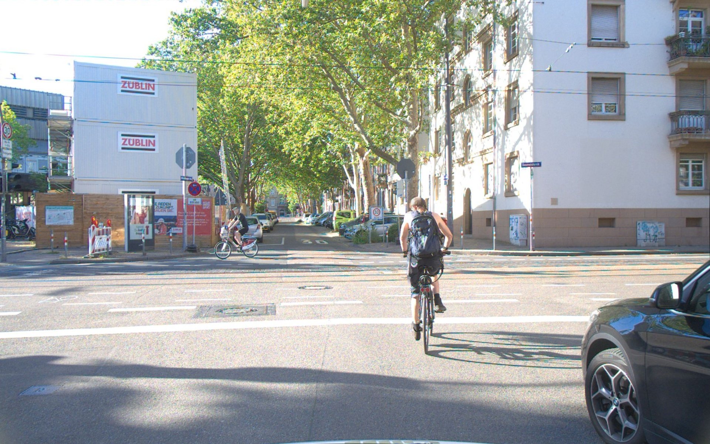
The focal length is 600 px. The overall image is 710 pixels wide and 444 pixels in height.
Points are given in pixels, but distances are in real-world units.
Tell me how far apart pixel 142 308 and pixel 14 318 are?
6.51 feet

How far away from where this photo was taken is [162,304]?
1113 cm

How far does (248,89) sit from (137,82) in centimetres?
595

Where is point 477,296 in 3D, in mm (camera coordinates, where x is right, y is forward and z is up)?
(2279, 11686, -1460)

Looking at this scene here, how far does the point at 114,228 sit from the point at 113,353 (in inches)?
939

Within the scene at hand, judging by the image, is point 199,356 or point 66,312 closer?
point 199,356

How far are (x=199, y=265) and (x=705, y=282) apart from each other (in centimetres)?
1817

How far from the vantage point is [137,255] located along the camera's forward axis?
24.0m

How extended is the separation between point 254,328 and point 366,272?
865cm

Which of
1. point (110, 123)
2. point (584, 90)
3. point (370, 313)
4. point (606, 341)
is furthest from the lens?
point (110, 123)

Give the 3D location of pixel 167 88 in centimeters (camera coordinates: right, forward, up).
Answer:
(-1028, 3172, 658)

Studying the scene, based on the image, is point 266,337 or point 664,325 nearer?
point 664,325

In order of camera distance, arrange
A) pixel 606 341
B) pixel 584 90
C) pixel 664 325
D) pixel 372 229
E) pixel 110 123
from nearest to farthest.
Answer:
1. pixel 664 325
2. pixel 606 341
3. pixel 584 90
4. pixel 110 123
5. pixel 372 229

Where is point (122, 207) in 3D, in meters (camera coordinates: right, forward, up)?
(-11.74, 29.36, 0.51)

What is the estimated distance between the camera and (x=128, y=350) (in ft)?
23.9

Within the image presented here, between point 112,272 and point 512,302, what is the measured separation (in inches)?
493

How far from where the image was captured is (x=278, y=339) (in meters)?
7.73

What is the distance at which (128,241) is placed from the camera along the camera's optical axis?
83.7ft

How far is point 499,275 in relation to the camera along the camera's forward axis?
15959 mm

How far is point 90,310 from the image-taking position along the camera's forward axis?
34.0ft

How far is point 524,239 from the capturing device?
27.1 metres

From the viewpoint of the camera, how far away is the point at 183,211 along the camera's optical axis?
3025cm

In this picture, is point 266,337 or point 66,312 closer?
point 266,337
